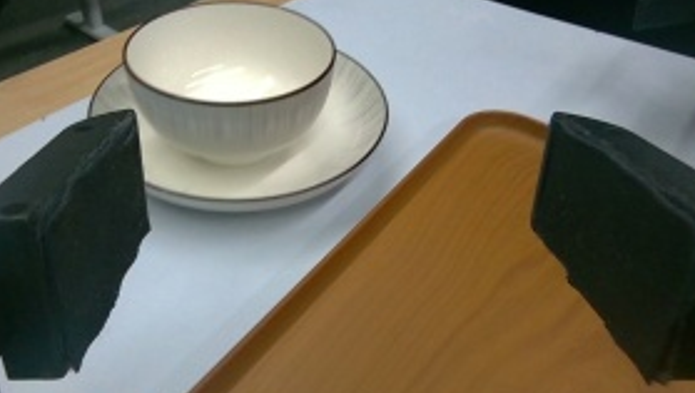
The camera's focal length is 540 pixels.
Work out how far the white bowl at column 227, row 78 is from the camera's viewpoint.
34.4 centimeters
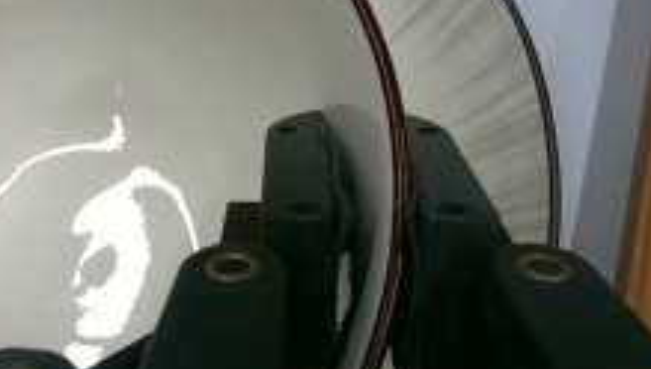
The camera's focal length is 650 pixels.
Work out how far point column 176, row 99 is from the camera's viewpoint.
14.0 centimeters
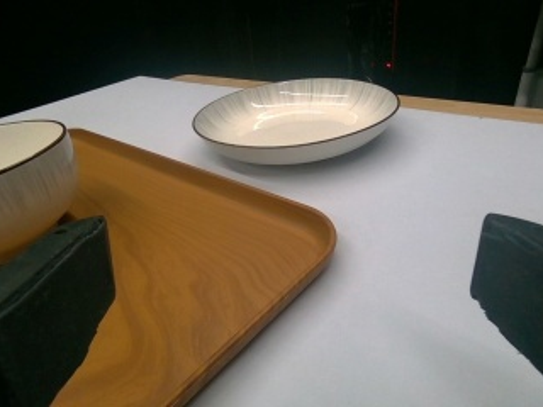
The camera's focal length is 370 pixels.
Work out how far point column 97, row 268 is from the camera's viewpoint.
7.5 centimeters
